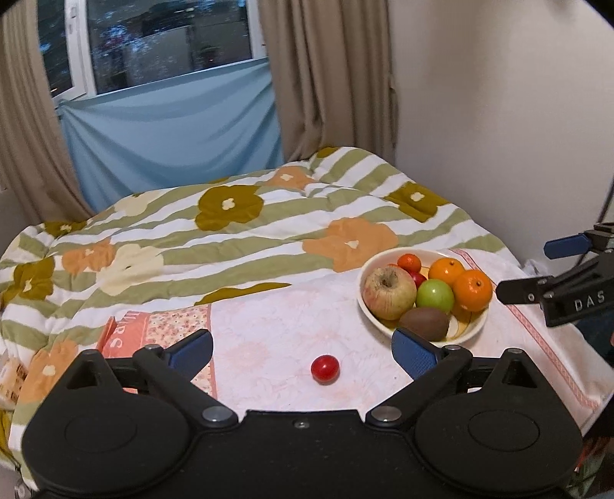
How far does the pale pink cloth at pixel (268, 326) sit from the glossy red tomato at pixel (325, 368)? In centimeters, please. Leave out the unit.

11.7

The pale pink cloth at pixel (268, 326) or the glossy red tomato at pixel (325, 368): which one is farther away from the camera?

pale pink cloth

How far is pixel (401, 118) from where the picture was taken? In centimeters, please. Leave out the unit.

132.6

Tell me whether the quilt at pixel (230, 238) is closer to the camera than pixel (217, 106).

yes

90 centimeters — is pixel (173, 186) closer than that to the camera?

no

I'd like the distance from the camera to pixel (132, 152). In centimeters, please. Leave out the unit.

124.6

